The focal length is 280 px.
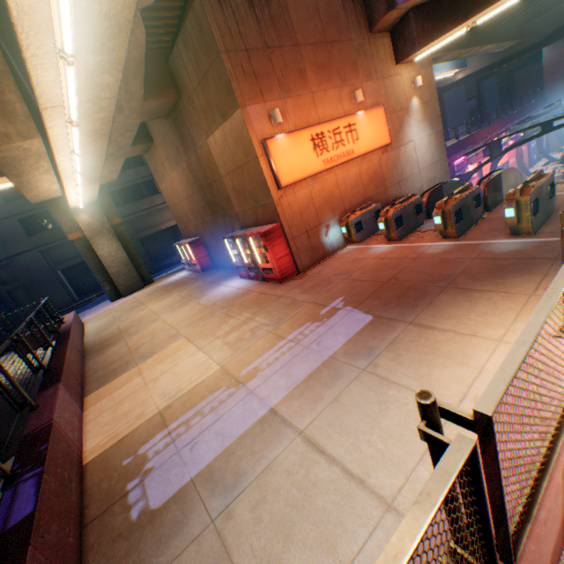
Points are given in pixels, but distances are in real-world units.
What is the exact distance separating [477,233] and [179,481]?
31.0 feet

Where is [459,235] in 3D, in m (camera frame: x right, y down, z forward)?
(5.33, -1.39, 8.46)

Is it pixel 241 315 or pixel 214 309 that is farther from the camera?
pixel 214 309

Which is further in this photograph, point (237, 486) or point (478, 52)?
point (478, 52)

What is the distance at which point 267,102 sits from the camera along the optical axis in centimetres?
937

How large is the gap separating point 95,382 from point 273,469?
279 inches

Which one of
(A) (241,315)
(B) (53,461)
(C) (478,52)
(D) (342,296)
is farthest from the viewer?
(C) (478,52)

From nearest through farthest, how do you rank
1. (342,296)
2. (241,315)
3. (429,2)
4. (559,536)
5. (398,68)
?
(559,536) → (342,296) → (241,315) → (429,2) → (398,68)

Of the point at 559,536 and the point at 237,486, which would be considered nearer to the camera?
the point at 559,536

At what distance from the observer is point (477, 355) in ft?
14.0

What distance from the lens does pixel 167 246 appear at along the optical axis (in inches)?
1352

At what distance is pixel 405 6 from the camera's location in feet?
36.1

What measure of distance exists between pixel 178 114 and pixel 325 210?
7.56m

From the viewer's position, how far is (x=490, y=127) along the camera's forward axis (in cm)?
2877

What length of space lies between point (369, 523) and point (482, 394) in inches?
97.5

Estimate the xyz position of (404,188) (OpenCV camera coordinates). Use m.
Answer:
(6.13, -4.68, 14.06)

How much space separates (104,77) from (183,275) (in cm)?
1448

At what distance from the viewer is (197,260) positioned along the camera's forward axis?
1720 cm

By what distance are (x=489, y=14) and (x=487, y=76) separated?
156ft

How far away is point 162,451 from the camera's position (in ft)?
15.7

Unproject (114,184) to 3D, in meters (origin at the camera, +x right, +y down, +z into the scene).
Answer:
(-16.61, -9.64, 27.91)

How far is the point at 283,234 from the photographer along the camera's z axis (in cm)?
1032

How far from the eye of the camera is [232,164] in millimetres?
10703
